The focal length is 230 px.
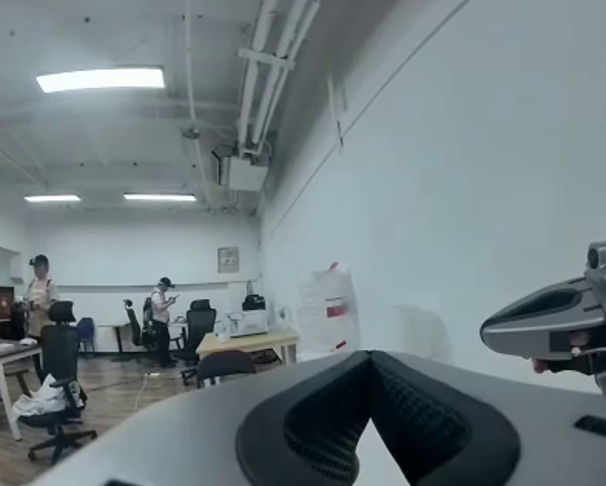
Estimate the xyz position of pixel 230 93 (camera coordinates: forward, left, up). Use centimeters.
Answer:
(267.9, 98.7, 184.4)

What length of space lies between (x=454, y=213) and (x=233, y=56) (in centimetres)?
277.4

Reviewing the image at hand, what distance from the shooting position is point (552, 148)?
1.042ft

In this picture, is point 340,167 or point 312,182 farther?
point 312,182

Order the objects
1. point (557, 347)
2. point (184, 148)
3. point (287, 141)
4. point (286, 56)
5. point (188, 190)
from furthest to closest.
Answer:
1. point (188, 190)
2. point (184, 148)
3. point (287, 141)
4. point (286, 56)
5. point (557, 347)

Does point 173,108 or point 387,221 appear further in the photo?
point 173,108

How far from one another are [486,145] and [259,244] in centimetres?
514.3

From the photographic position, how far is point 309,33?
1.786m

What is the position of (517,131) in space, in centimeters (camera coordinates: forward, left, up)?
(40.0, -53.7, 30.0)

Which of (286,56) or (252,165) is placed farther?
(252,165)

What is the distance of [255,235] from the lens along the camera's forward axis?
5583 mm

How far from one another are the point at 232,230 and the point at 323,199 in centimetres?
412.6

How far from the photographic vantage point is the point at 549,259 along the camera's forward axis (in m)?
0.342

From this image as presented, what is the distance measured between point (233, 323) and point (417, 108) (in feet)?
8.376

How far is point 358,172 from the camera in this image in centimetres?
121.4

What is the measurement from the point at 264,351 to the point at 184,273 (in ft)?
7.676

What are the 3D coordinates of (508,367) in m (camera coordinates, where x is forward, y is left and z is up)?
(0.426, -0.534, -0.356)

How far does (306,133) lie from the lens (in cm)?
218.9

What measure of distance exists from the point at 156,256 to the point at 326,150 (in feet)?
15.528

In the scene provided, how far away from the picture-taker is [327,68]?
1.644m

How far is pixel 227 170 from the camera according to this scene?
3.286 meters

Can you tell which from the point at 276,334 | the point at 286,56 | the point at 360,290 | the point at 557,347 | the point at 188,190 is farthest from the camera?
the point at 188,190

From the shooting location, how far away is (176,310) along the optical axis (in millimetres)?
4803
